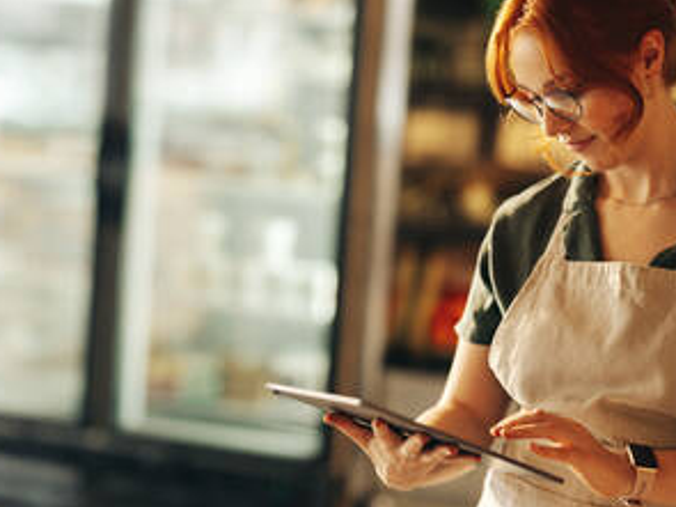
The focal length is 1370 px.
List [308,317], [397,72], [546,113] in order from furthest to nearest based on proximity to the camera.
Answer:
[308,317]
[397,72]
[546,113]

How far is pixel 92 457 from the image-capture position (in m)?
4.13

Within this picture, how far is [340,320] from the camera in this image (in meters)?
3.78

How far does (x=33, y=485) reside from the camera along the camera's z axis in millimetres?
4238

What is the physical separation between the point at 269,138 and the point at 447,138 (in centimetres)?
67

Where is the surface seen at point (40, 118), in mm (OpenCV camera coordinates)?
(-941, -430, 4483)

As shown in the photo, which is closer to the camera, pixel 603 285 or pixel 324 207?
pixel 603 285

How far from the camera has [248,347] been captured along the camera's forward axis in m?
4.31

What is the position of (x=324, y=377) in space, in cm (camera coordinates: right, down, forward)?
(-4, 35, 387)

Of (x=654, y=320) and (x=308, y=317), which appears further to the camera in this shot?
(x=308, y=317)

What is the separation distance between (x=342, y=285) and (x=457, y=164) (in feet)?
1.57

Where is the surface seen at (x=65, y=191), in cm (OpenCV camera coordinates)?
(-88, -20, 456)

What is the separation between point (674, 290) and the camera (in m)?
1.41

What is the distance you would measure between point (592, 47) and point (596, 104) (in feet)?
0.19

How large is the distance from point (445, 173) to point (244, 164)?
2.46 feet

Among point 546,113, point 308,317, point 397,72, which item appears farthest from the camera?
point 308,317

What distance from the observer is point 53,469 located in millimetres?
4203

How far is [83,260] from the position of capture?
15.2 ft

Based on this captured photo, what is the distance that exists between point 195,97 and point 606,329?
2990 mm

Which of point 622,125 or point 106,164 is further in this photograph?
point 106,164

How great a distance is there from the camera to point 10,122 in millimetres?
4558

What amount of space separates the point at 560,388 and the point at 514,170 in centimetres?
218

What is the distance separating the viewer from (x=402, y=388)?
3.62 m
